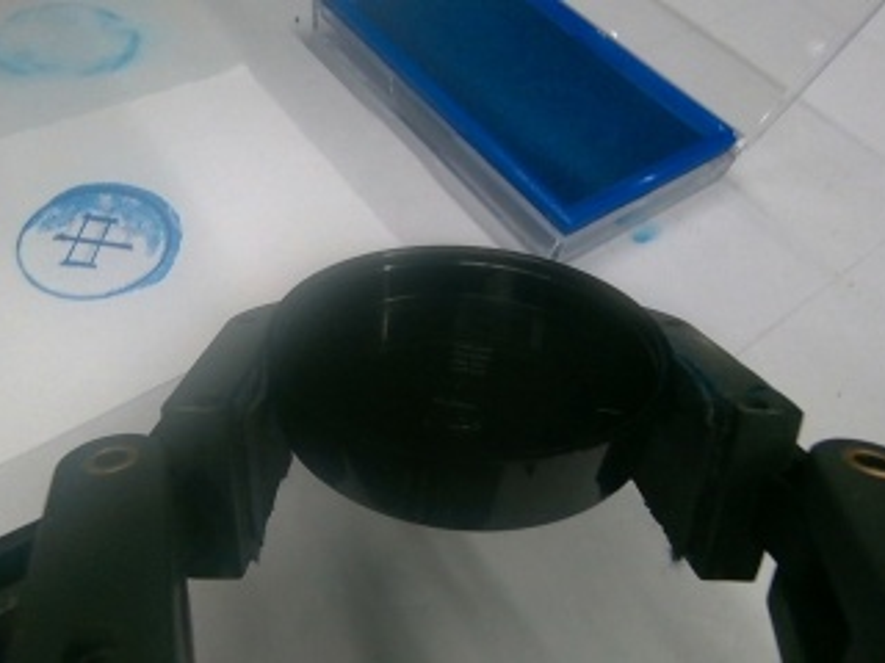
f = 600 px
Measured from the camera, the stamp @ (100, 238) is 0.165 m away.
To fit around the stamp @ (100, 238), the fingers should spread 0.042 m.
